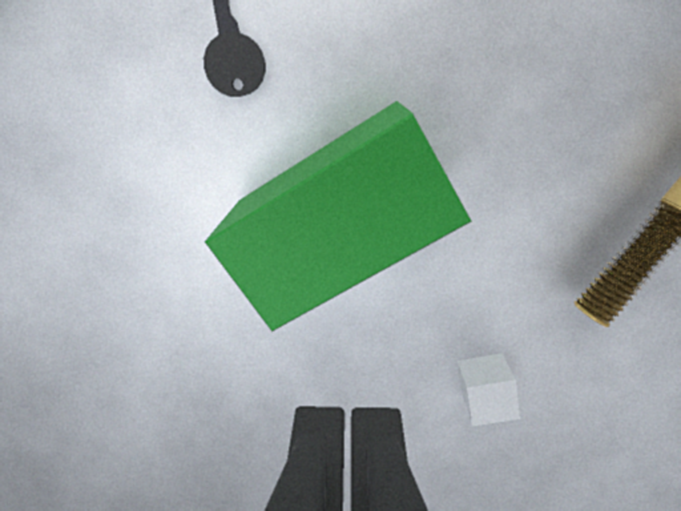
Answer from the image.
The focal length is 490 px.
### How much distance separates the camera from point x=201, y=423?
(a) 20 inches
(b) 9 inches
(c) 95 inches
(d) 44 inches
b

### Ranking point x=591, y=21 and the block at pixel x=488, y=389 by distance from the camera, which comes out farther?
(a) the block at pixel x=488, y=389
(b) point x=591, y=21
a

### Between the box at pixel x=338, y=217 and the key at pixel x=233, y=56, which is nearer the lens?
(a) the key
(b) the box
b

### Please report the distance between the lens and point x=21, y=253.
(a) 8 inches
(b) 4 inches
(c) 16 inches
a

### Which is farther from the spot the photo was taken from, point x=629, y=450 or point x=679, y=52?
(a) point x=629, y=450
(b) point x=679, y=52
a

